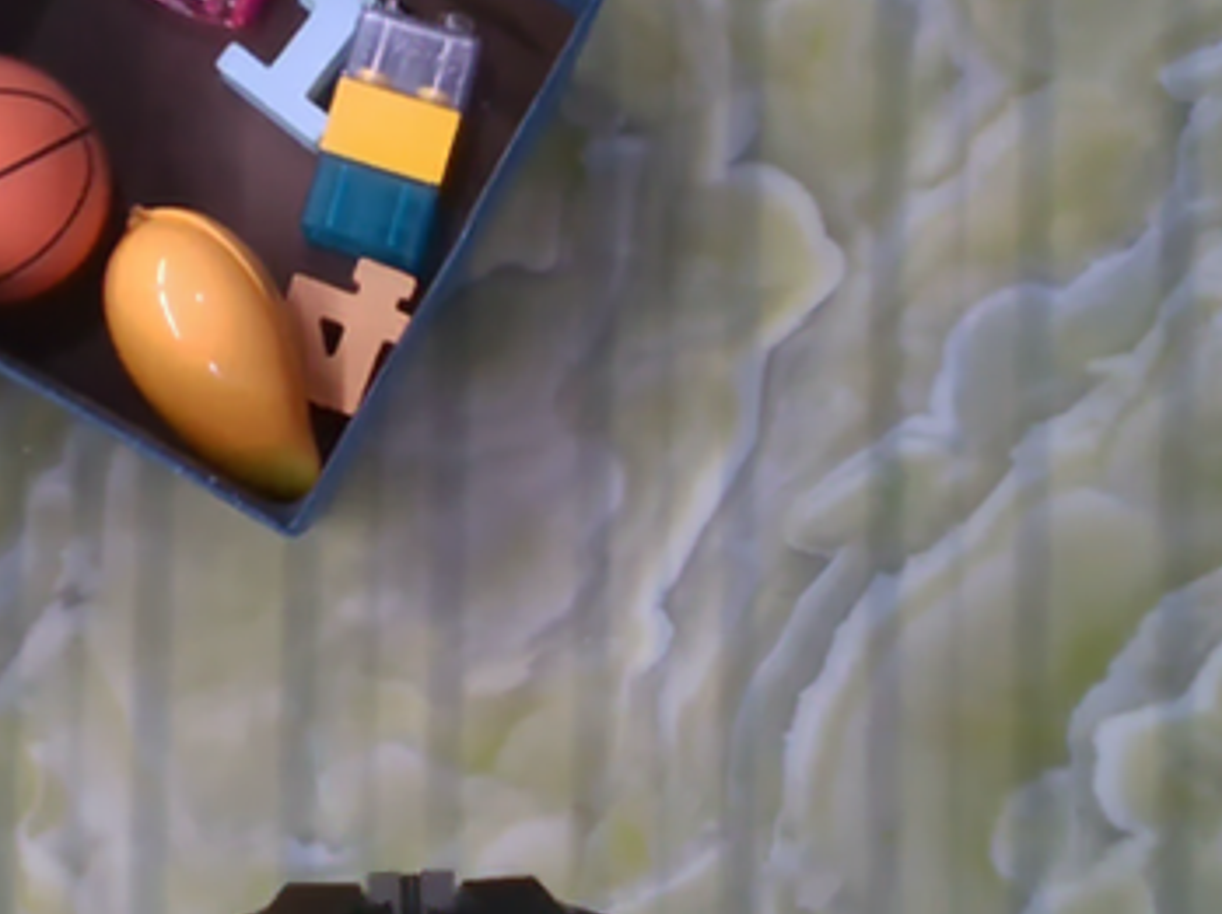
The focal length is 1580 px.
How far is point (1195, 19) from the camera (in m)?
0.439
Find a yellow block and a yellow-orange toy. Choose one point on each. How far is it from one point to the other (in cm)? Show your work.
Yellow block: pixel (386, 131), depth ~ 40.1 cm
Yellow-orange toy: pixel (194, 302), depth ~ 39.3 cm
Gap in the image plane ~ 6.5 cm
Depth gap = 40.1 - 39.3 = 0.8 cm
Distance = sqrt(gap in the image plane**2 + depth gap**2) = sqrt(6.5**2 + 0.8**2) = 6.5 cm
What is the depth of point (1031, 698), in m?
0.436
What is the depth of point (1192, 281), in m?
0.438
